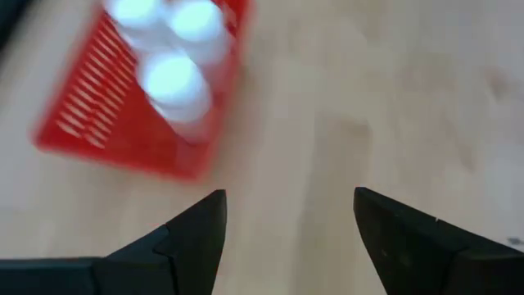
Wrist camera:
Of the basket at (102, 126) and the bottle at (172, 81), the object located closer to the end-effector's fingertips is the bottle.
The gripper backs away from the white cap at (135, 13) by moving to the right.
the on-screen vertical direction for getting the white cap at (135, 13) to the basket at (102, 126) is down
